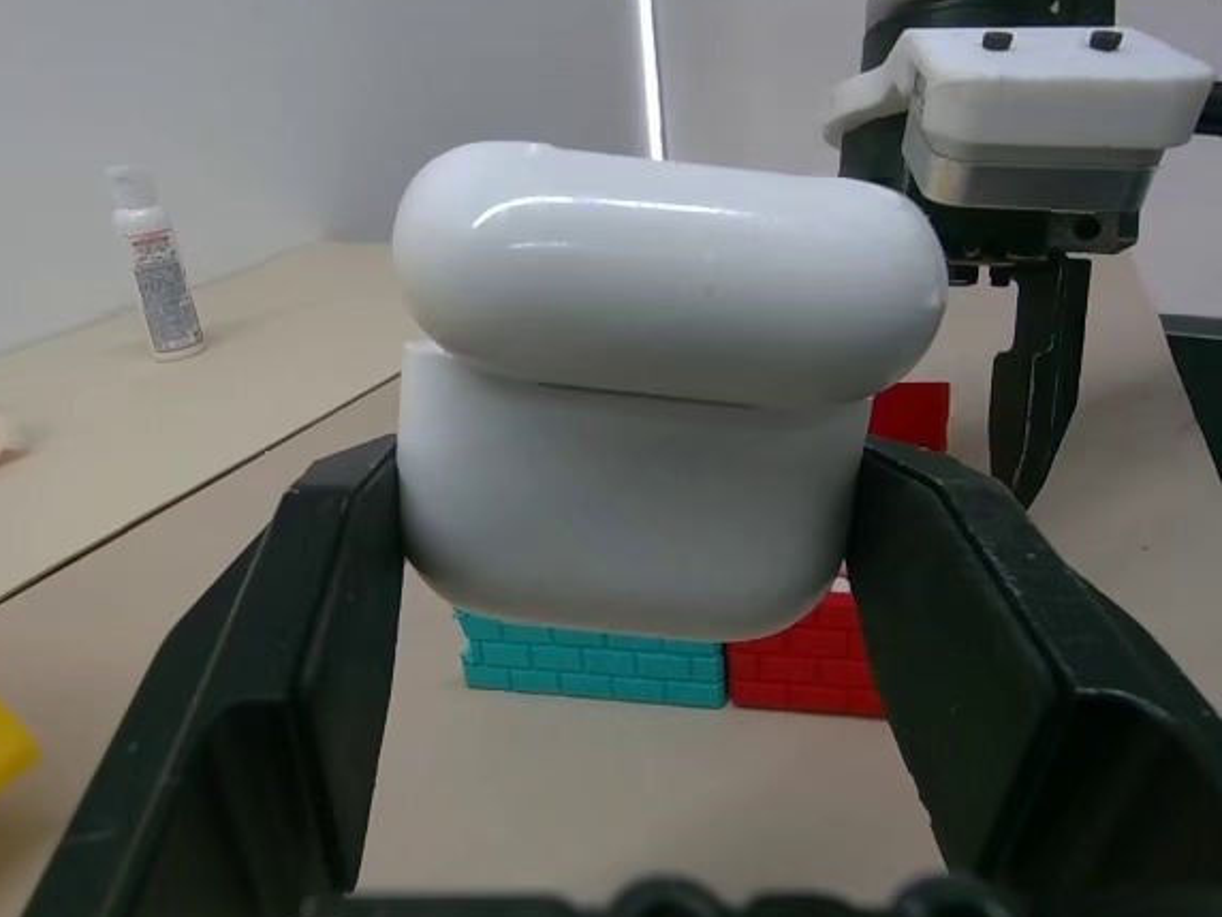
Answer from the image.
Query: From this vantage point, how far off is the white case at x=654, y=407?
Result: Estimated at 8.4 cm.
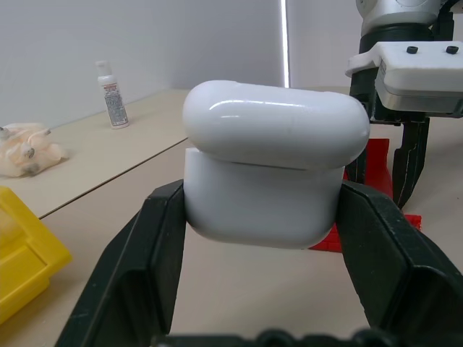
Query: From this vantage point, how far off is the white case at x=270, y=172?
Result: Estimated at 8.3 cm.
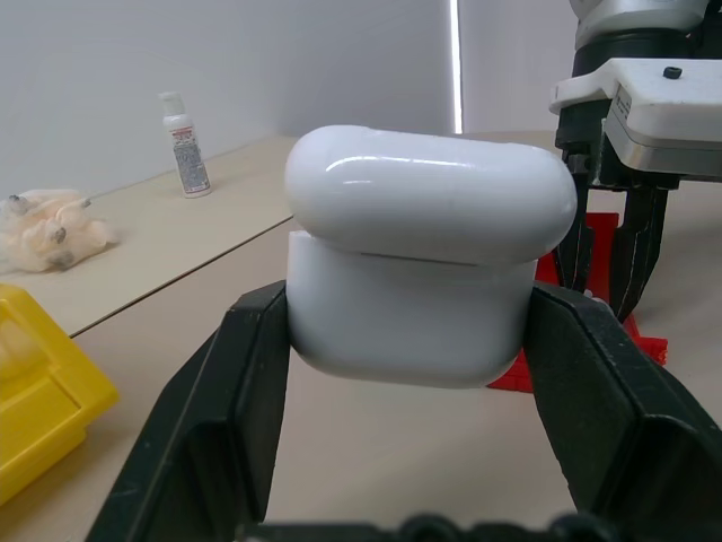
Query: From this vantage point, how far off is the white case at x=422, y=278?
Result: Estimated at 8.4 cm.
